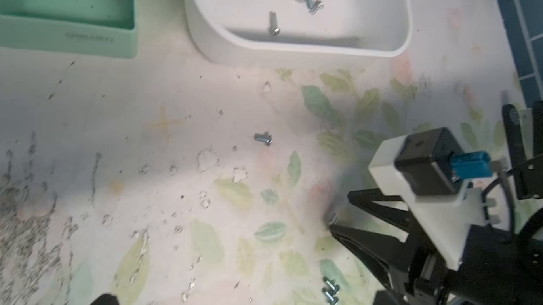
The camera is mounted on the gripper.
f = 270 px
[INFO] the small screw located at x=272, y=15 lateral side relative to the gripper: Right
[INFO] the small screw located at x=272, y=15 along-axis offset from the fingertips: 26.4 centimetres
[INFO] the small screw located at x=272, y=15 up/down offset (gripper frame): 7.2 centimetres up
